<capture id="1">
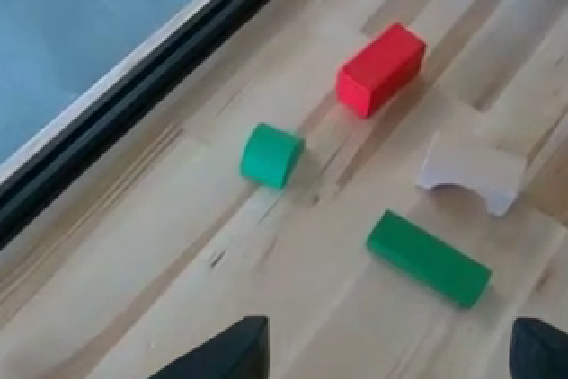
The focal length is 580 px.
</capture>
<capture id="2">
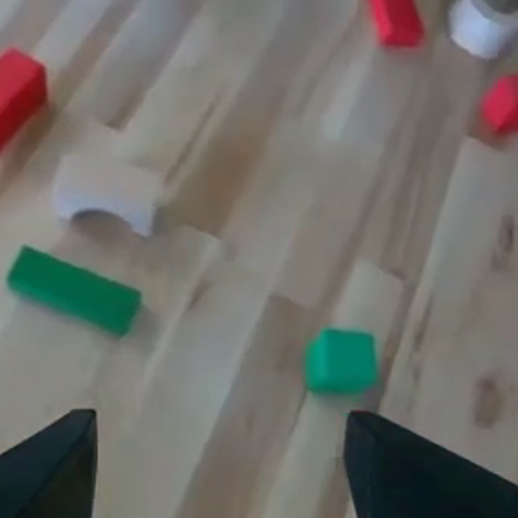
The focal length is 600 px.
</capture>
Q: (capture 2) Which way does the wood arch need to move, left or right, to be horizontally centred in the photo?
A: right
